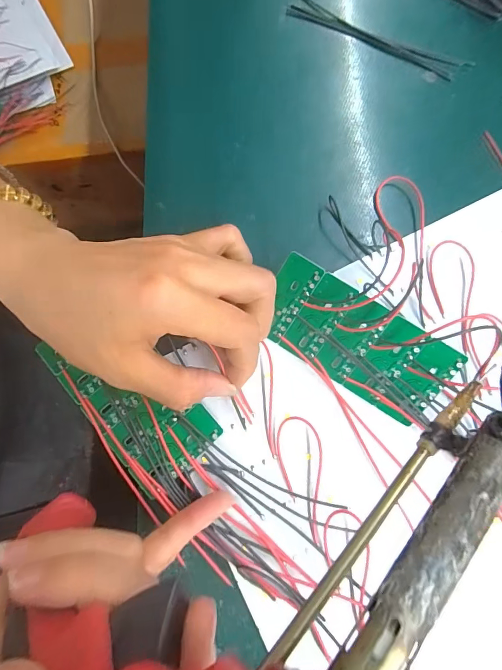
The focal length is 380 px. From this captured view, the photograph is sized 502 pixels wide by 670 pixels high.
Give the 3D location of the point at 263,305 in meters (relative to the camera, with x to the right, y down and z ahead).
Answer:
(0.005, -0.016, 0.180)

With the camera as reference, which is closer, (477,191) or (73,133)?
(477,191)

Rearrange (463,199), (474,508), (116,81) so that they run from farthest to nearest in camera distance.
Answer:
(116,81), (463,199), (474,508)

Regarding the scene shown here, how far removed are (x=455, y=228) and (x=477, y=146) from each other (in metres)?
0.058

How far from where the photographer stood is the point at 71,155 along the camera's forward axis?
1.729ft

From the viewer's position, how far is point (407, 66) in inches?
9.04

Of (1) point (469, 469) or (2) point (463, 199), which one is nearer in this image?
(1) point (469, 469)

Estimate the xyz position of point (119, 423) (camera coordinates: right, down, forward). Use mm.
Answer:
(-68, 43, 200)

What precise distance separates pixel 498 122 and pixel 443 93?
38 mm

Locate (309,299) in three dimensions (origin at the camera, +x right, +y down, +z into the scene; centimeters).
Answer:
(3.0, -2.1, 19.7)

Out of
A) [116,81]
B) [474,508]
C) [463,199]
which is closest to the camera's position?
[474,508]

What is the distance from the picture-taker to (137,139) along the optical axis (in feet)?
1.666

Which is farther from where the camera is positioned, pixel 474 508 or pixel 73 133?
pixel 73 133

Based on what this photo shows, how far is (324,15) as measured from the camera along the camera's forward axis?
0.746 feet

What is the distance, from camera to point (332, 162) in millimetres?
223

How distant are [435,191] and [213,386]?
0.173 meters

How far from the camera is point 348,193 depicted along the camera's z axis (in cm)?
22.1

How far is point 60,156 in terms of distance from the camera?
1.728ft

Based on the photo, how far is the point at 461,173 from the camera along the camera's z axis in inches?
8.86

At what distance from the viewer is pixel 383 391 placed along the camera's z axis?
20.5 cm

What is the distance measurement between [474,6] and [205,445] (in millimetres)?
321

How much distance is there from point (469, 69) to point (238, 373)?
241 millimetres

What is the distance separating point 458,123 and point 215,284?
0.630 feet
